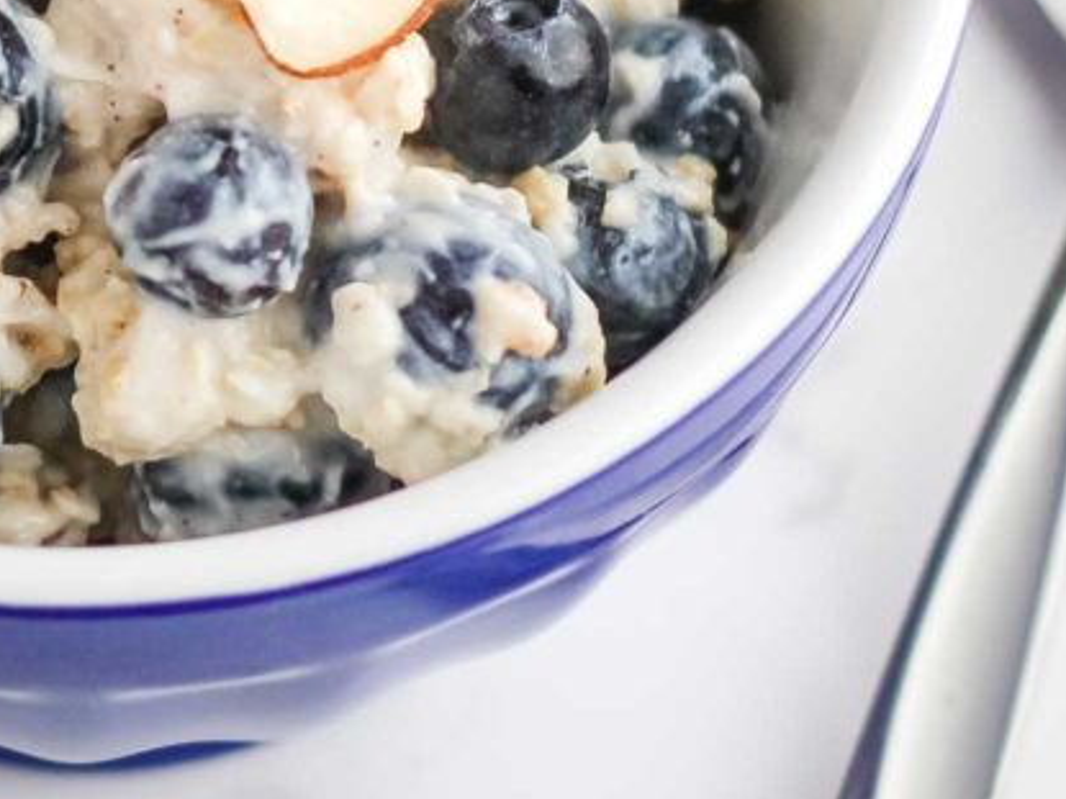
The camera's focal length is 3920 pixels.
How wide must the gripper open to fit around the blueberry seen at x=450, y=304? Roughly 1.5 cm
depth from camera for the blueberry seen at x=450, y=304 Roughly 21.1 cm
